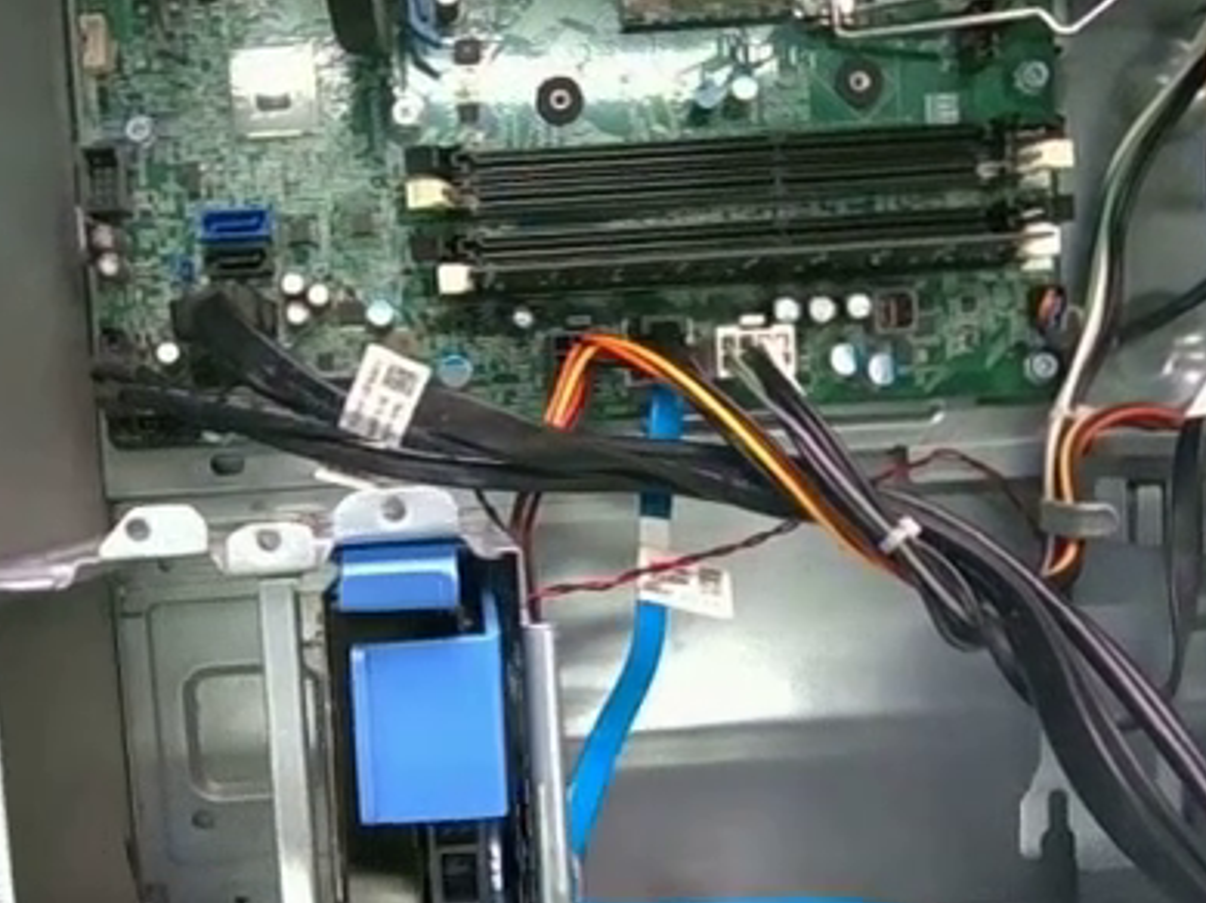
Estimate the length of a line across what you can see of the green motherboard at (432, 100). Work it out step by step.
Real size ≈ 24.7 cm
Edge pixels: (78, 100), (1056, 100)
Apparent size = 1056 - 78 = 978 px
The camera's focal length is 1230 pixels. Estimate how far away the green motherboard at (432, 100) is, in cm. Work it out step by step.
Distance = focal length × real size / apparent size = 1230 × 24.7 / 978 = 31.1 cm
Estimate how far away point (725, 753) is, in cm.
33.8
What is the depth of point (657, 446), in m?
0.265
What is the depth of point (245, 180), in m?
0.309
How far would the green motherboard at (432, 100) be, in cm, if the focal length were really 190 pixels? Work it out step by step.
Distance = focal length × real size / apparent size = 190 × 24.7 / 978 = 4.8 cm
